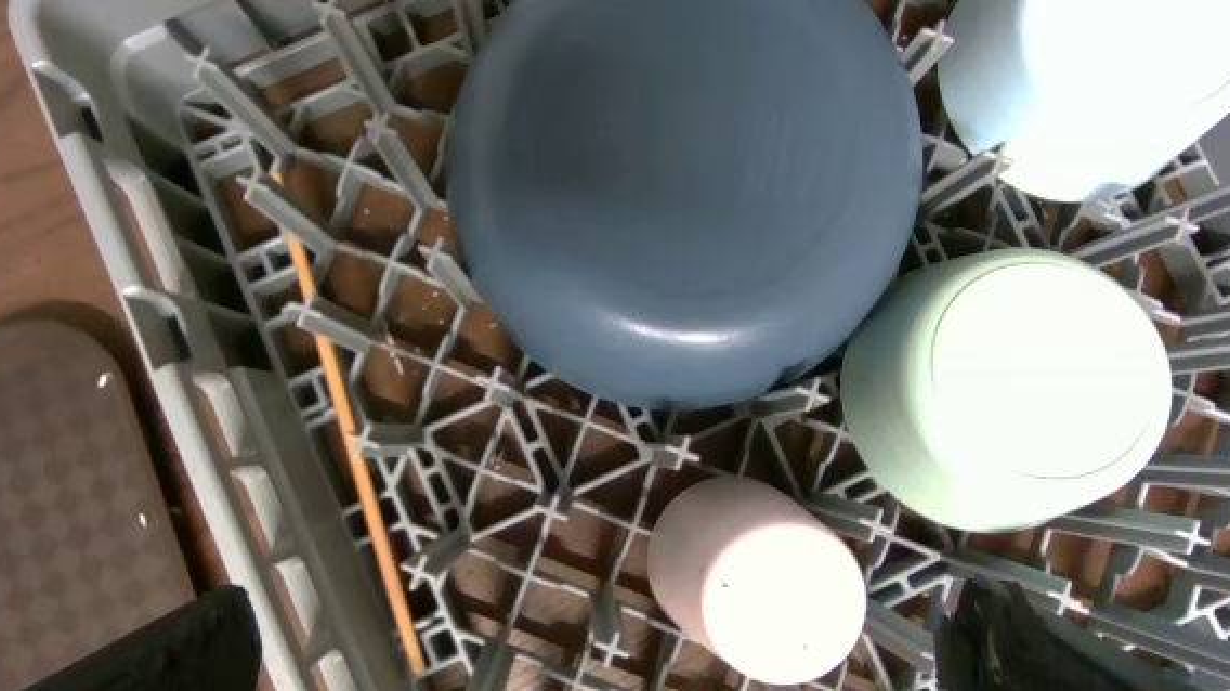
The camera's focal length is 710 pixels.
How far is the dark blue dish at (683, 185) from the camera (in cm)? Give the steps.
Physical span ≈ 18.0 cm
Edges: (449, 204), (917, 204)
Apparent span = 917 - 449 = 468 px
Distance from the camera = focal length × physical span / apparent span = 710 × 18.0 / 468 = 27.3 cm
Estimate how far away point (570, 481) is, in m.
0.339
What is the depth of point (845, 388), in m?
0.302
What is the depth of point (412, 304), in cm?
34.9
